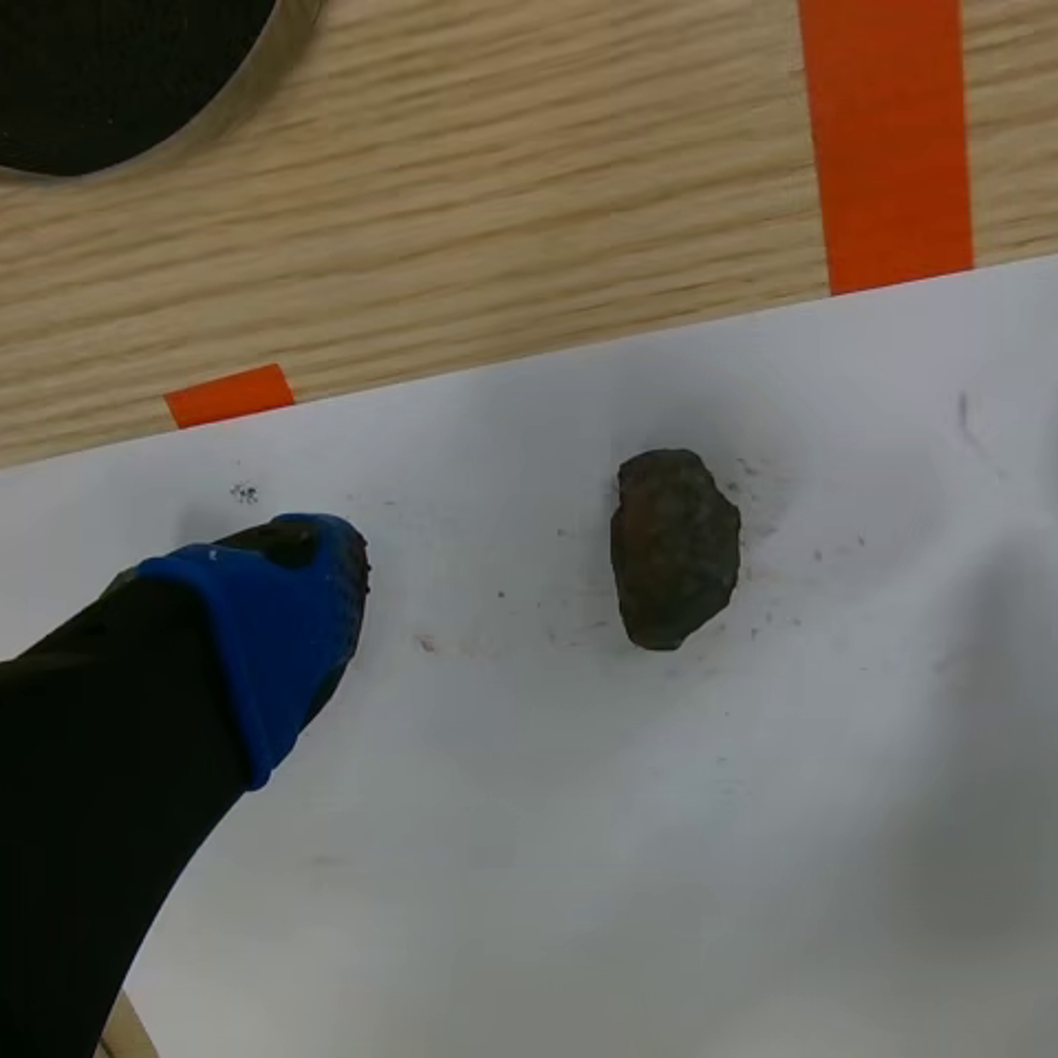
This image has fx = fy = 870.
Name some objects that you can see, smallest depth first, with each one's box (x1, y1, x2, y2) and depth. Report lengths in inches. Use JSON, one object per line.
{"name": "orange tape strip", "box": [800, 0, 974, 293], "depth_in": 4.7}
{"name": "dark brown rock", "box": [611, 450, 741, 650], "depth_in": 5.0}
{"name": "orange tape strip", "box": [165, 364, 295, 430], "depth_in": 5.4}

